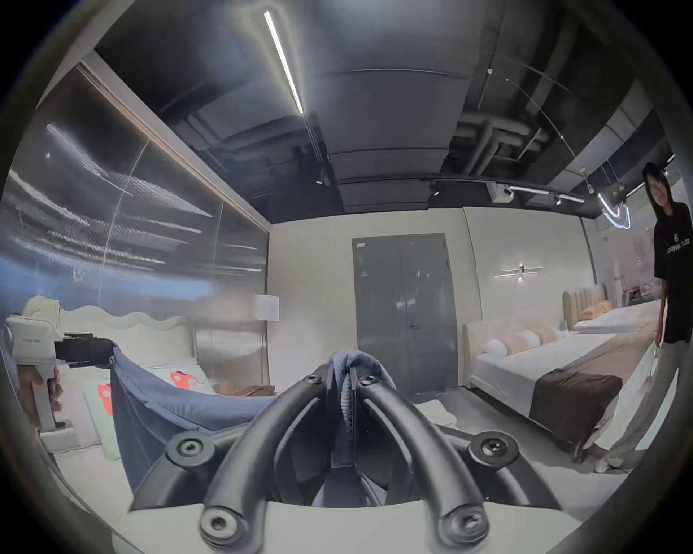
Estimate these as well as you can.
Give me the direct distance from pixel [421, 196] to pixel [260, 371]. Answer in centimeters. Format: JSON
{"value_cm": 337.3}
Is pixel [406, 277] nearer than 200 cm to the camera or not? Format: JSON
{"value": false}
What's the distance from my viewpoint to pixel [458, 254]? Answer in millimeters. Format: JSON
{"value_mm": 2824}
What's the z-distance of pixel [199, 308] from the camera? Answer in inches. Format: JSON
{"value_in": 64.3}
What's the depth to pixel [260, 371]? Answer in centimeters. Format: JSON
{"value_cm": 248.1}
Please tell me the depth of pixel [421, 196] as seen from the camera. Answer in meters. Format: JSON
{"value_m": 2.714}
